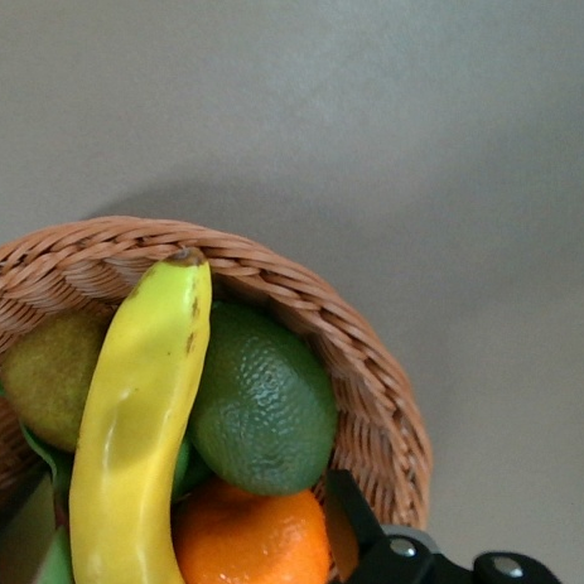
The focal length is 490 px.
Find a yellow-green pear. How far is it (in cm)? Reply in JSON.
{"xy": [56, 379], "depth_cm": 19.8}
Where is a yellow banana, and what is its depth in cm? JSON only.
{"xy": [135, 442], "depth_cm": 17.0}
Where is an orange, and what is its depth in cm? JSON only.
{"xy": [256, 548], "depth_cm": 20.4}
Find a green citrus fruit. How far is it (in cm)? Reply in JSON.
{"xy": [261, 397], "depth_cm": 18.8}
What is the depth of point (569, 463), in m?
0.272
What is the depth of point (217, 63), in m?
0.230
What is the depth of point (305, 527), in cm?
21.0
